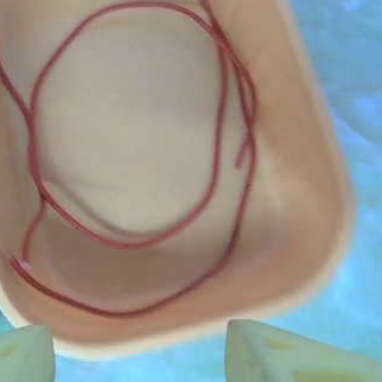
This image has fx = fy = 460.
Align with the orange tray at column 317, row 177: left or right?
Going by the photo, right.

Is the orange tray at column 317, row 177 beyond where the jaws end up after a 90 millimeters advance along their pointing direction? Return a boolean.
True

